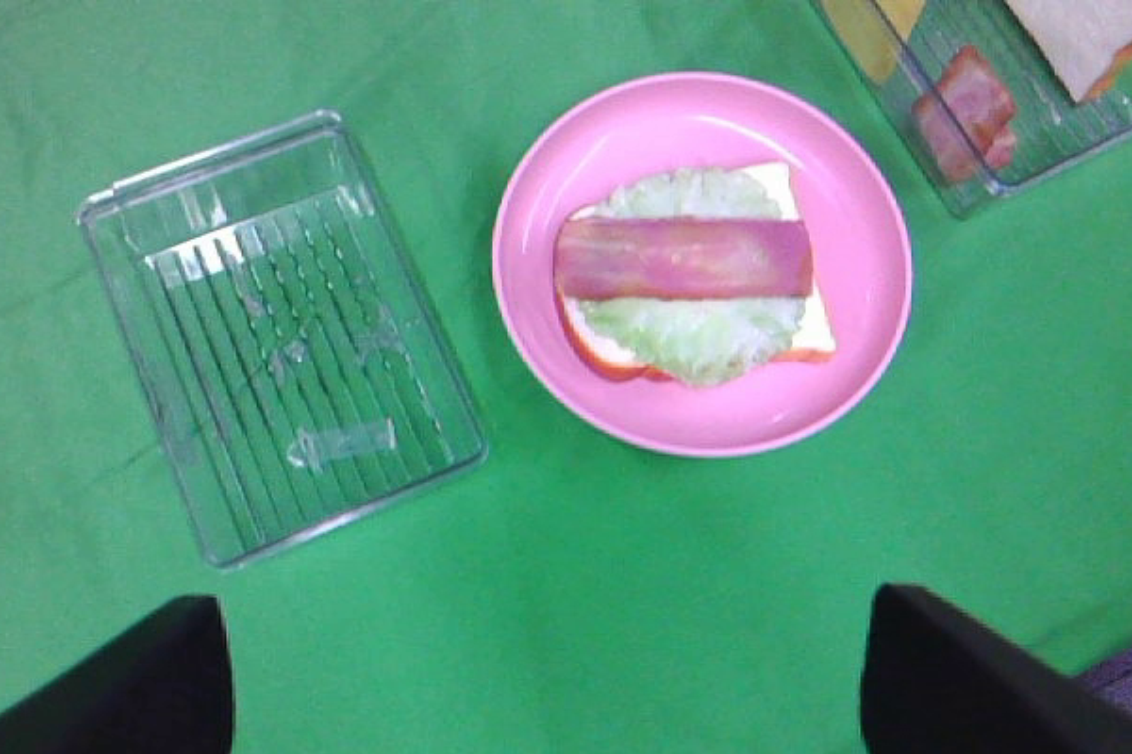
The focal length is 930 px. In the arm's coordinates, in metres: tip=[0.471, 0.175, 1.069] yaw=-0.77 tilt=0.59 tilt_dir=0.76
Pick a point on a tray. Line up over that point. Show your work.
Tray: at (308, 396)
Spot straight below the gripper: (505, 632)
Offset right in the picture ~ -0.103 m
Offset up in the picture ~ 0.115 m
Picture right, in the arm's axes = (cos(yaw), sin(yaw)) = (cos(-0.77), sin(-0.77)) = (0.718, -0.696)
Picture up, in the arm's axes = (-sin(yaw), cos(yaw)) = (0.696, 0.718)
Move = offset right * picture right + offset up * picture up = -0.103 * (0.718, -0.696) + 0.115 * (0.696, 0.718) = (0.006, 0.154) m
Target = tip + move = (0.471, 0.175) + (0.006, 0.154) = (0.477, 0.329) m
Length of the move = sqrt(0.006**2 + 0.154**2) = 0.154 m
Lined up before moving (within 0.02 m)? 0.154 >= 0.02, so no
